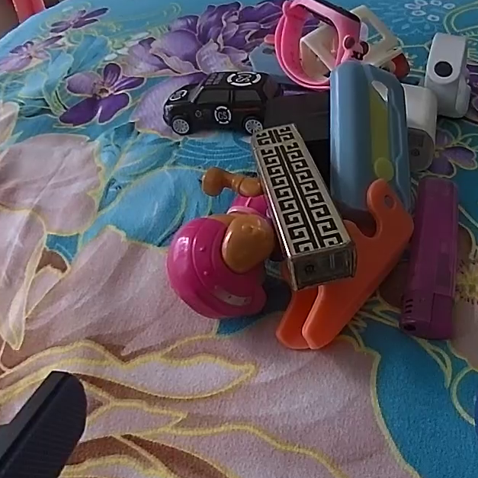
Which is the far one, the patterned harmonica box located at 312,235 or the black toy car located at 228,101?
Answer:
The black toy car
How wide do my fingers need to spread to hold the patterned harmonica box located at 312,235 (centimeters)? Round it. Write numbers in words.
Answer:
Two centimetres
Give the depth of the pink watch located at 287,40 relative to the camera. (in centimeters) Round it. Write numbers in words.
Answer:
Twenty-six centimetres
